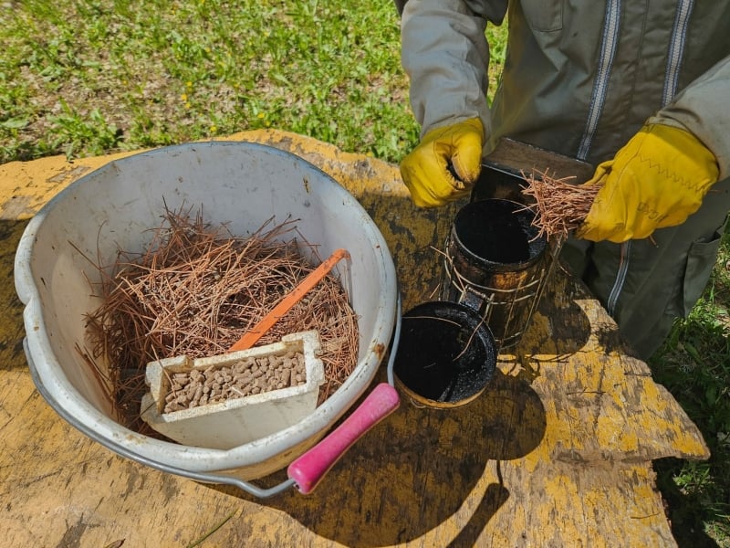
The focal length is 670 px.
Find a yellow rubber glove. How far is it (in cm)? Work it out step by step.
Location: (649, 184)
Endpoints: (578, 236), (702, 144)
Apparent size = sqrt((702 - 578)^2 + (236 - 144)^2) = 154 px
Actual size: about 13.4 cm
Depth = focal length * actual size / apparent size = 670 * 13.4 / 154 = 58.3 cm
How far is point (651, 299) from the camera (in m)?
0.824
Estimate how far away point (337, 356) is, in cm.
61.5
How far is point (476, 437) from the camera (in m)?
0.591
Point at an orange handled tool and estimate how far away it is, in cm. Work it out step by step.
Location: (288, 301)
Endpoints: (228, 351), (344, 249)
Apparent size = sqrt((344 - 228)^2 + (351 - 249)^2) = 154 px
Actual size: about 14.5 cm
Depth = focal length * actual size / apparent size = 670 * 14.5 / 154 = 63.1 cm
